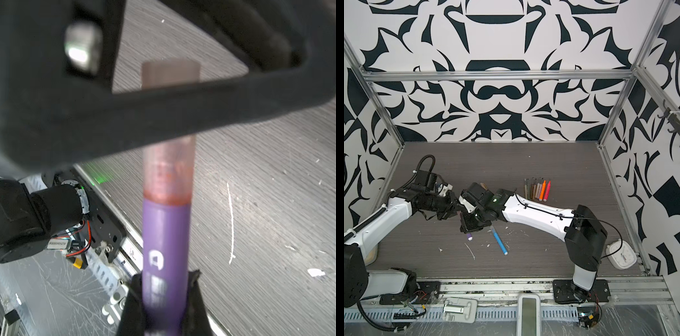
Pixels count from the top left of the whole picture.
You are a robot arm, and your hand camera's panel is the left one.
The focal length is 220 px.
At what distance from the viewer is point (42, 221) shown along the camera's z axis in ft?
0.905

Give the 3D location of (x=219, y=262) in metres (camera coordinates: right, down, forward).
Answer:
(0.054, 0.093, 0.236)

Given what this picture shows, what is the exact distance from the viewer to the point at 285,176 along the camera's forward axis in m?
0.187

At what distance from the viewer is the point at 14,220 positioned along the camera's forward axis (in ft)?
0.767

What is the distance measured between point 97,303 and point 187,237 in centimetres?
37.6

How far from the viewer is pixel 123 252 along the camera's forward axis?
31.9cm

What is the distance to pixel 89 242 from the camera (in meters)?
0.321

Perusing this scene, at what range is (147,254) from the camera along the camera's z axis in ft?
0.216

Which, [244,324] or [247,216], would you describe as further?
[244,324]

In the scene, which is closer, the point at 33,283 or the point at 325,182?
the point at 325,182

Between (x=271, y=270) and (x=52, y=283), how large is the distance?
423 millimetres

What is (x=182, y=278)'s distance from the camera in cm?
6.6

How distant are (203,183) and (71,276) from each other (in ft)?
1.043

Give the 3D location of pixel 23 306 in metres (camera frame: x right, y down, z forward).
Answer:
(-0.362, 0.323, 0.550)

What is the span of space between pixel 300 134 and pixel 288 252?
0.096m

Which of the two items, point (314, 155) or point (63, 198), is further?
point (63, 198)

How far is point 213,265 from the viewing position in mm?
240
